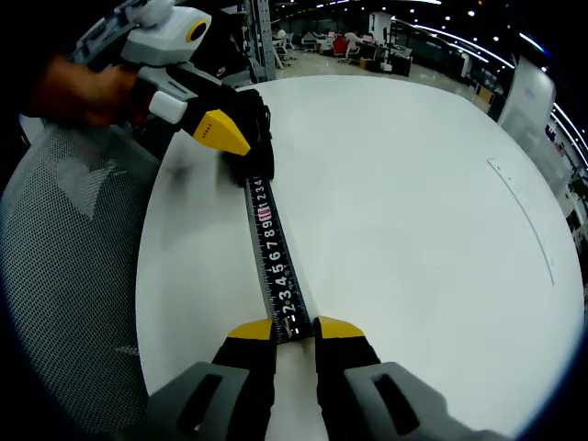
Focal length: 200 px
<question>Estimate how far from the lens the case at pixel (251, 137) is.
[1] 0.31 m
[2] 0.16 m
[3] 0.08 m</question>
<answer>[2]</answer>
<question>I'd like to know the distance between the numbered blade at pixel (270, 244) and pixel (434, 335).
[1] 0.08 m
[2] 0.15 m</question>
<answer>[2]</answer>
<question>I need to know: is the numbered blade at pixel (270, 244) over 0.3 m from the camera?
[1] Yes
[2] No</question>
<answer>[2]</answer>
<question>Between pixel (348, 117) and the case at pixel (251, 137), what's the distance?
[1] 0.37 m
[2] 0.20 m
[3] 0.66 m</question>
<answer>[2]</answer>
<question>Give me the range from the camera to pixel (348, 117).
[1] 0.16 m
[2] 0.49 m
[3] 0.28 m</question>
<answer>[3]</answer>
<question>Please give distance of pixel (166, 312) from pixel (185, 310). No need to be exact.</question>
<answer>0.02 m.</answer>
